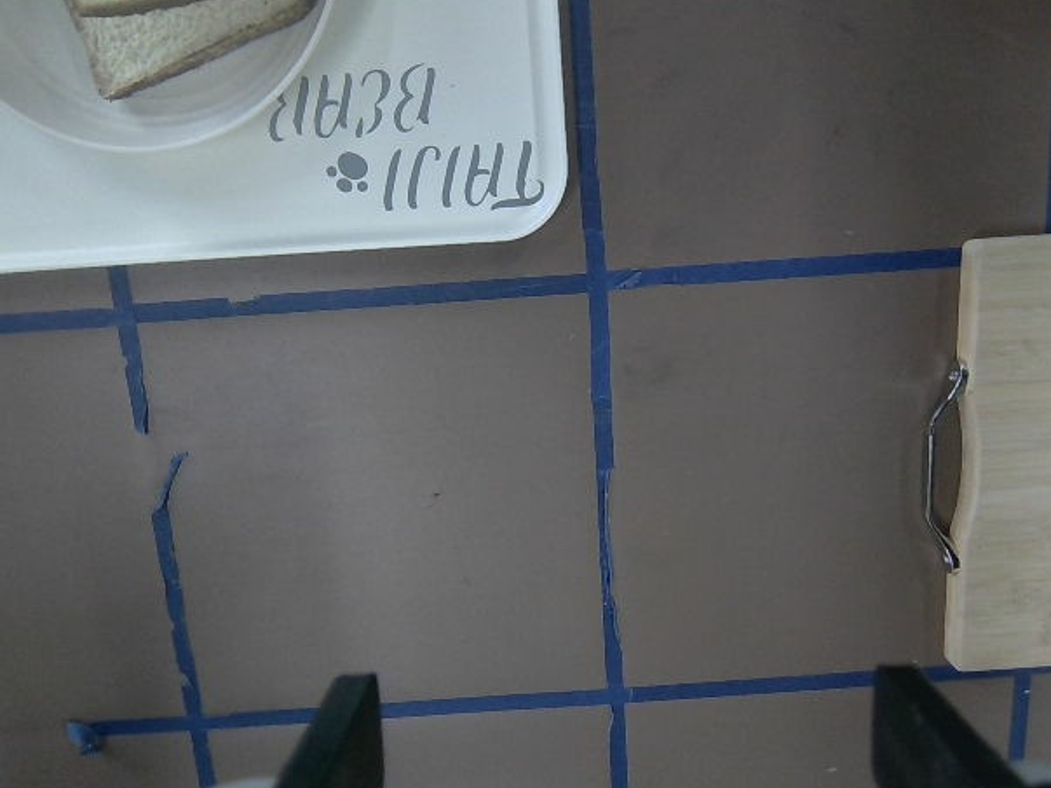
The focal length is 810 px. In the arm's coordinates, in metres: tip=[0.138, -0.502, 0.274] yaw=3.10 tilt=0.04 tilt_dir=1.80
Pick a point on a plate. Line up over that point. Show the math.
Plate: pixel (47, 89)
Spot straight below the gripper: (578, 424)
Offset right in the picture ≈ -0.259 m
Offset up in the picture ≈ 0.176 m
Picture right, in the arm's axes = (cos(yaw), sin(yaw)) = (cos(3.10), sin(3.10)) = (-0.999, 0.042)
Picture up, in the arm's axes = (-sin(yaw), cos(yaw)) = (-0.042, -0.999)
Move = offset right × picture right + offset up × picture up = -0.259 × (-0.999, 0.042) + 0.176 × (-0.042, -0.999) = (0.251, -0.187) m
Target = tip + move = (0.138, -0.502) + (0.251, -0.187) = (0.389, -0.689) m
Length of the move = √(0.251² + (-0.187)²) = 0.313 m
Lined up before moving (within 0.02 m)? 0.313 ≥ 0.02, so no
